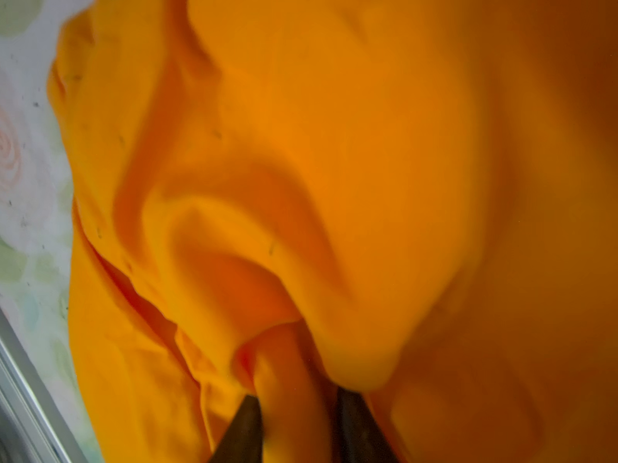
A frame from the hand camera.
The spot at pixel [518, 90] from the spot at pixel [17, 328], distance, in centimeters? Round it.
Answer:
33 centimeters
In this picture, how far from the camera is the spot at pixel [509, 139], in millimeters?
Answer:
74 millimeters
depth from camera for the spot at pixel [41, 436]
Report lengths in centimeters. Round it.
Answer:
21 centimeters
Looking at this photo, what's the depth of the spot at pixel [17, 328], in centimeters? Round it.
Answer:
20 centimeters
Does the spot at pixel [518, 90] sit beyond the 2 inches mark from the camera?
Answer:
Yes
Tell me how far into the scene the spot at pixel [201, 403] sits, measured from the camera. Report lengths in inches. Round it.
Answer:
4 inches
